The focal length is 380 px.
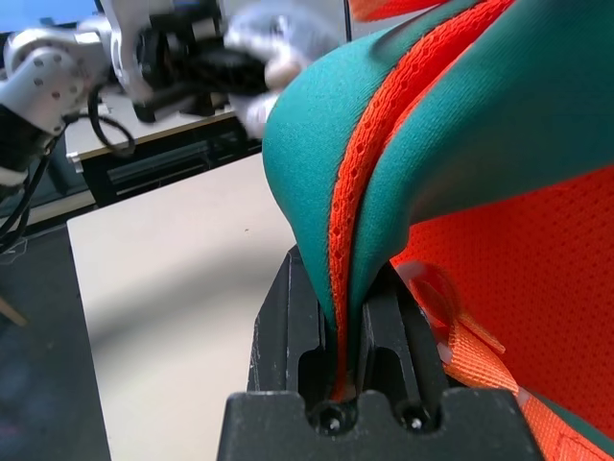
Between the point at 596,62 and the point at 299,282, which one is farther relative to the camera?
the point at 299,282

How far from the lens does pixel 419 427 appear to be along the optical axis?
6.3 centimetres

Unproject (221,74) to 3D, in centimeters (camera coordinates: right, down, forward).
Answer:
(-5.5, -10.5, 25.5)

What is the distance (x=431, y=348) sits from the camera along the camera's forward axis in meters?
0.078

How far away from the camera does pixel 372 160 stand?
80mm

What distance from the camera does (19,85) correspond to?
28.6 cm

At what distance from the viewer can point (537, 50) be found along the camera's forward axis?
0.218 feet

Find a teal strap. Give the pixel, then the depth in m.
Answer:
(403, 144), 0.077 m

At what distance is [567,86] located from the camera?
0.071m

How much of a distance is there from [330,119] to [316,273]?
0.115 feet

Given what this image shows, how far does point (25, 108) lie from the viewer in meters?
0.291

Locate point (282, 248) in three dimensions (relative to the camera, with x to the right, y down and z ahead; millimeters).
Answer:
(-24, 23, 456)

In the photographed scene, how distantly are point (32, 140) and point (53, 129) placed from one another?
1.8 cm

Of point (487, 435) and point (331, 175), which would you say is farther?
point (331, 175)

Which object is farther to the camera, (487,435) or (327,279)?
(327,279)

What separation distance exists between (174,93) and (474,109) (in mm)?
248

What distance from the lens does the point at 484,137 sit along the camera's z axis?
7.9 centimetres

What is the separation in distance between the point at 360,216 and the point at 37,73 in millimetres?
321
